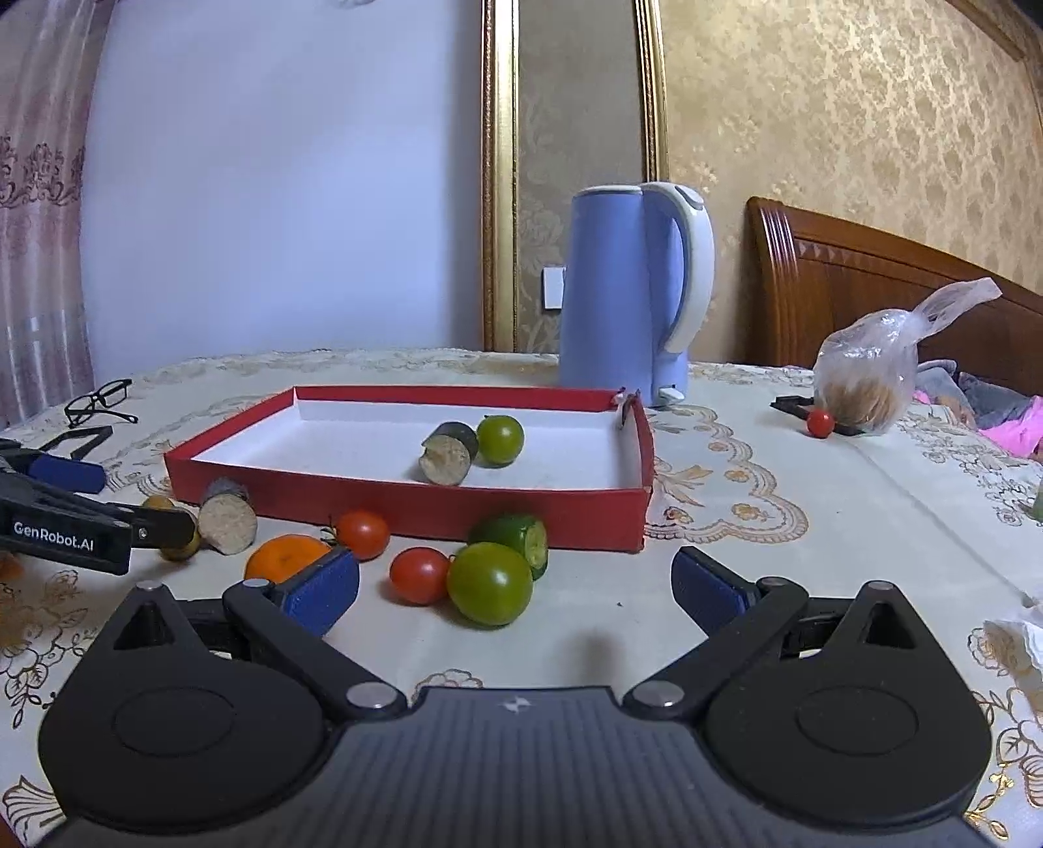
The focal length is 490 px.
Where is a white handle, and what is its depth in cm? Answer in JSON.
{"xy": [693, 222], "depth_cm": 39.1}
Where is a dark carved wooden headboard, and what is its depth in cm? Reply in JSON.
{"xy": [827, 272], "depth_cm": 97.1}
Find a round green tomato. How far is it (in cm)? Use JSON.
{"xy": [490, 578], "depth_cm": 18.2}
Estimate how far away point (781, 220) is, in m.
0.960
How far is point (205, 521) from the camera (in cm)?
22.0
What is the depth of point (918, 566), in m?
0.197
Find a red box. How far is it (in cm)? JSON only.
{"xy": [317, 451], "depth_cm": 36.7}
